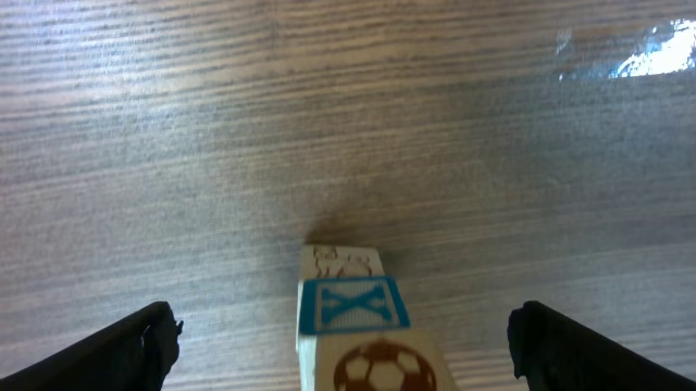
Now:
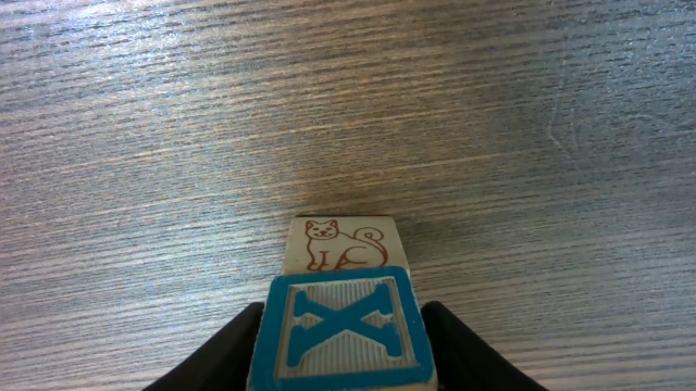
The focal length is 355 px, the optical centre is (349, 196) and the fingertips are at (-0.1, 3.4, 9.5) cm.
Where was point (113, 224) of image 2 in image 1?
[159, 252]
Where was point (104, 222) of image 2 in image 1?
[152, 250]
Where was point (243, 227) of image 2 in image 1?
[256, 254]
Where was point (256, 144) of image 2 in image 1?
[268, 194]
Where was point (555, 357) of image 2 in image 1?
[501, 365]
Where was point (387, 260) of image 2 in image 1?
[371, 274]
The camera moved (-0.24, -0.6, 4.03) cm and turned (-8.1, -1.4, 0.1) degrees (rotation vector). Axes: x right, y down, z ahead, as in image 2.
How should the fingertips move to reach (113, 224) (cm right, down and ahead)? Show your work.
Match in image 1: (159, 252)
Lens distortion: small
Without the rotation = (159, 252) rotated by (8.1, 1.4, -0.1) degrees = (172, 201)
Shift in x = 172 − 113 = 59 px
Pixels from centre = 172 − 349 = -177 px
Depth = (focal length × move right − pixels from centre × move ahead) ÷ shift = (355 × (-0.24) − (-177) × 4.03) ÷ 59 = (-85.2 − (-713.31)) ÷ 59 = 628.11 ÷ 59 = 10.6 cm
Right of the camera = (x − centre x) × depth ÷ focal length = (113 − 349) × 10.6 ÷ 355 = -7.0 cm
Down from the camera = (y − centre y) × depth ÷ focal length = (224 − 196) × 10.6 ÷ 355 = 0.8 cm
From the fingertips = (right, down, depth) − fingertips = (-7.0, 0.8, 10.6) − (-0.1, 3.4, 9.5) = (-6.9, -2.6, 1.1) cm
Between the fingers? no
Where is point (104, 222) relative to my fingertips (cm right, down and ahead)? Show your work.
Match in image 1: (152, 250)
Lens distortion: small
Without the rotation = (152, 250) rotated by (8.1, 1.4, -0.1) degrees = (165, 199)
Shift in x = 165 − 104 = 61 px
Pixels from centre = 165 − 349 = -184 px
Depth = (focal length × move right − pixels from centre × move ahead) ÷ shift = (355 × (-0.24) − (-184) × 4.03) ÷ 61 = (-85.2 − (-741.52)) ÷ 61 = 656.32 ÷ 61 = 10.8 cm
Right of the camera = (x − centre x) × depth ÷ focal length = (104 − 349) × 10.8 ÷ 355 = -7.5 cm
Down from the camera = (y − centre y) × depth ÷ focal length = (222 − 196) × 10.8 ÷ 355 = 0.8 cm
From the fingertips = (right, down, depth) − fingertips = (-7.5, 0.8, 10.8) − (-0.1, 3.4, 9.5) = (-7.4, -2.6, 1.3) cm
Between the fingers? no
